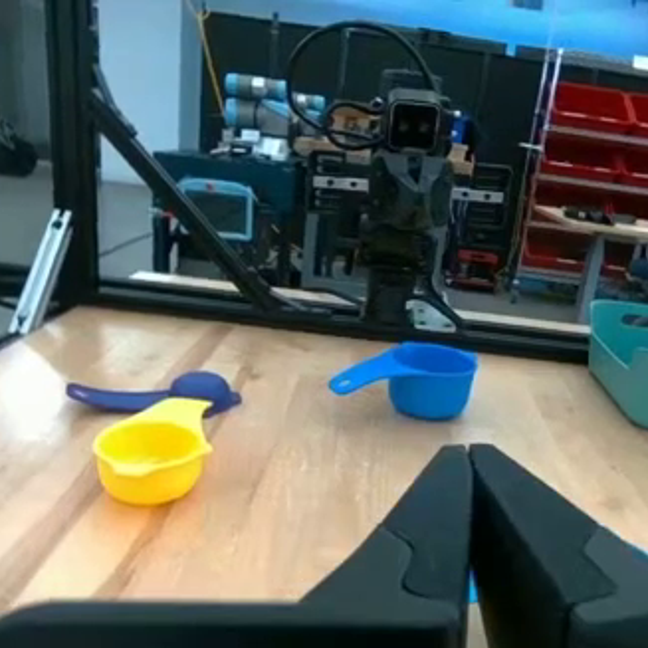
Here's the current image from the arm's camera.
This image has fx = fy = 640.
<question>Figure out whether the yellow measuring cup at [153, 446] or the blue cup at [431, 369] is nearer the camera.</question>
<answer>yellow measuring cup</answer>
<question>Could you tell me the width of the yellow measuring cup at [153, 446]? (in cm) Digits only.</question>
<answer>6.8</answer>
